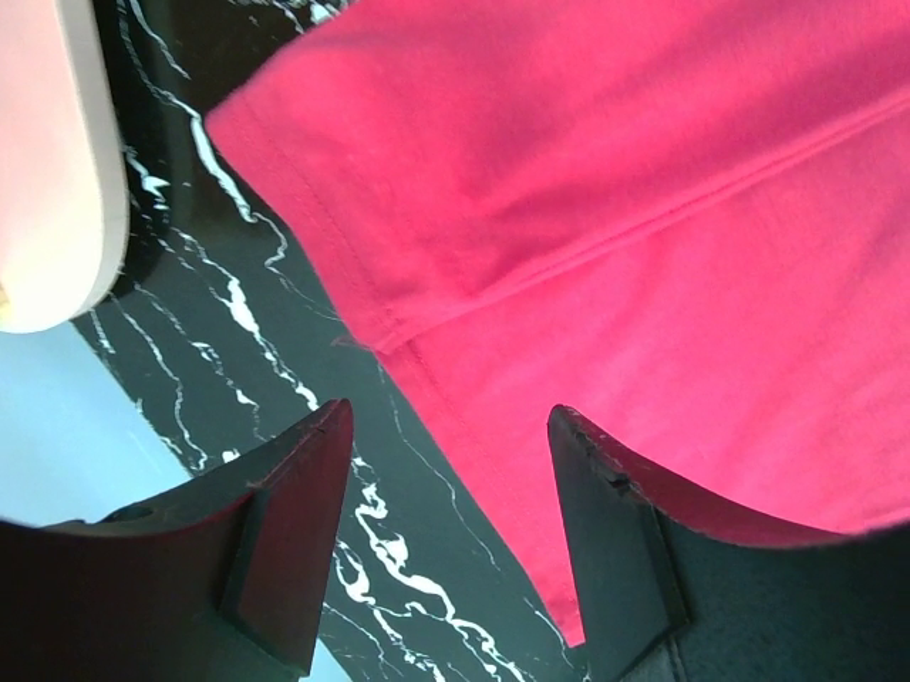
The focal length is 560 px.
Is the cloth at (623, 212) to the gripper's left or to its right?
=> right
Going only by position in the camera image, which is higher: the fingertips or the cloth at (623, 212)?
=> the cloth at (623, 212)
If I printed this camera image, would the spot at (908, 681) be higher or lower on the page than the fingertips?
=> lower
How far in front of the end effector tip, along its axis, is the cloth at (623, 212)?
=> 3.4 in
